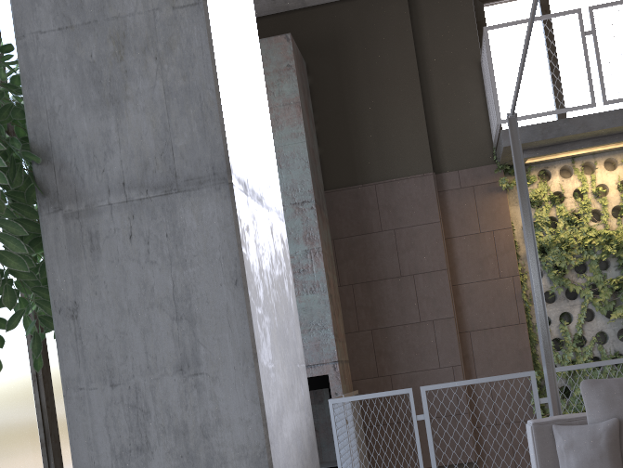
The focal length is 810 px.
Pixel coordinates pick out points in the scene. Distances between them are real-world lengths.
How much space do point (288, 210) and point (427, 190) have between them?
157 cm

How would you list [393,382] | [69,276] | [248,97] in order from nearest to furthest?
[69,276], [248,97], [393,382]

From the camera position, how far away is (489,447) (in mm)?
8189

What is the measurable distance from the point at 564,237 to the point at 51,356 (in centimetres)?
536

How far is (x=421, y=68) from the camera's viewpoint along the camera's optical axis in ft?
29.3

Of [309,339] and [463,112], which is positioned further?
[463,112]

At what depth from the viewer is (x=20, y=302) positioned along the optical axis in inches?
90.4

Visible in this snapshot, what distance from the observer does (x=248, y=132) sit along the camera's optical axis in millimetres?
1862

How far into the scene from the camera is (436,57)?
892 centimetres

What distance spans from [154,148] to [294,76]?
21.8ft

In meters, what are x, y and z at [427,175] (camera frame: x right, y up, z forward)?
(1.21, 0.59, 8.61)

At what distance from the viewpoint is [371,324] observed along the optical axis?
847 centimetres

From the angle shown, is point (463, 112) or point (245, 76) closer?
point (245, 76)

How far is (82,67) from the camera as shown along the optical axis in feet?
5.63

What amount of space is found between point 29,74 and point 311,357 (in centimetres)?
620

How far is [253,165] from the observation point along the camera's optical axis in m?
1.85

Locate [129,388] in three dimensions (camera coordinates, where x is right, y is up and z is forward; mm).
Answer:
(-361, -305, 1602)

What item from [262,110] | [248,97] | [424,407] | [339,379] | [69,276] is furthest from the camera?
[339,379]

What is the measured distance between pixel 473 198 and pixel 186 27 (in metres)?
7.19

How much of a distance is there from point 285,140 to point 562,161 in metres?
2.93

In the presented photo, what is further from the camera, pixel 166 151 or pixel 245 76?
pixel 245 76

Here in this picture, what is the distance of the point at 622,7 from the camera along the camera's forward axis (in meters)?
8.80

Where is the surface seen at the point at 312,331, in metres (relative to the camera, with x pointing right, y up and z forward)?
(0.01, -0.94, 7.77)
